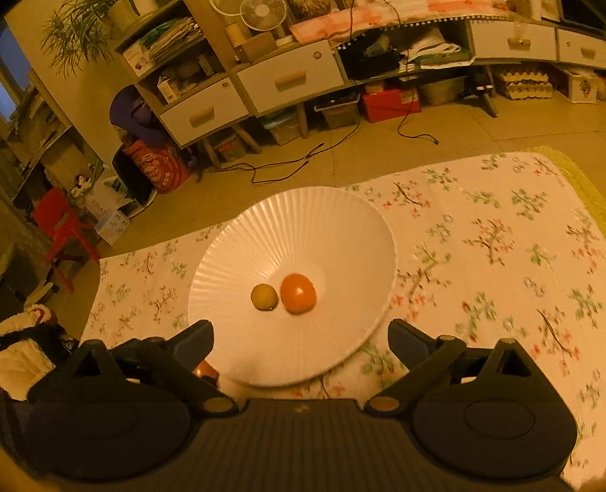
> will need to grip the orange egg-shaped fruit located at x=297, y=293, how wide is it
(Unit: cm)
Around 3cm across.
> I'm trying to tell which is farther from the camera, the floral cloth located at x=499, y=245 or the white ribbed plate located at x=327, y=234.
My answer is the white ribbed plate.
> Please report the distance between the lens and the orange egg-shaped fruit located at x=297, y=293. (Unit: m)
Maybe 0.24m.
